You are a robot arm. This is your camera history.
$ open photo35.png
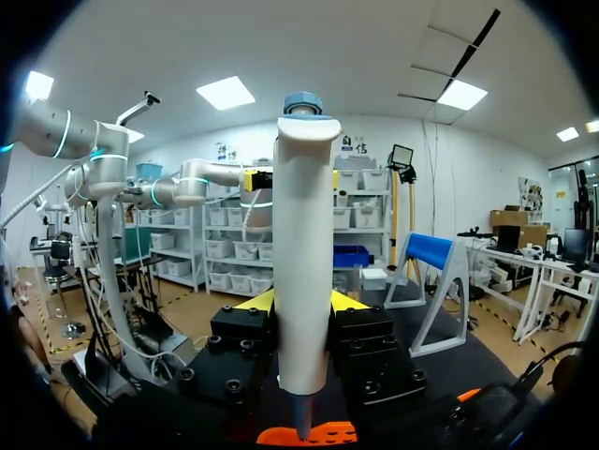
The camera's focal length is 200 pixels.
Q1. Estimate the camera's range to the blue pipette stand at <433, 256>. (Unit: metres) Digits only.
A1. 0.40

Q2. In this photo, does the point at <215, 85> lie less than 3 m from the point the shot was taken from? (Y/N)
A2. Y

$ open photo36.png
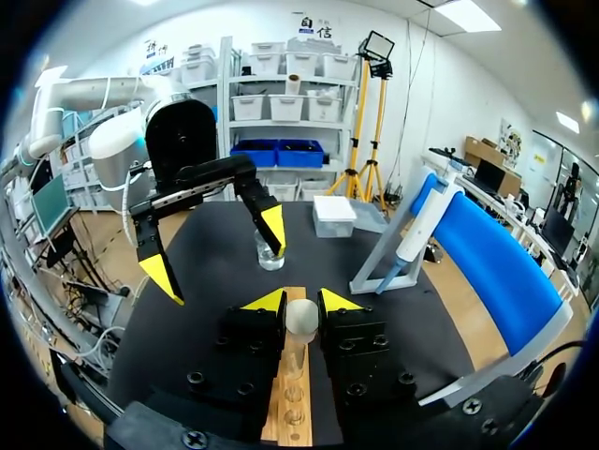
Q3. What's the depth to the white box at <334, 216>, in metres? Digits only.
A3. 0.52

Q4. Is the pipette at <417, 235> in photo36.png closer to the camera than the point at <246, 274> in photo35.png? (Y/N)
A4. Y

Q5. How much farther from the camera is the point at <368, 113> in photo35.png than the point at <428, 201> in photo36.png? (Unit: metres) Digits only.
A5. 2.35

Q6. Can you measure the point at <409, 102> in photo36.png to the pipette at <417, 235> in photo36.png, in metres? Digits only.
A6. 2.54

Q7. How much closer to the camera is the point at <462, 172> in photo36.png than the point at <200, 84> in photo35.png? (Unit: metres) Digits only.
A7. 0.26

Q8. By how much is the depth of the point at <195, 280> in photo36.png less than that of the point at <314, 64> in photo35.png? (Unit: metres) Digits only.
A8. 1.22

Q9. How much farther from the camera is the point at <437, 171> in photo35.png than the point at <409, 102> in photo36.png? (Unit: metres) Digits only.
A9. 0.51

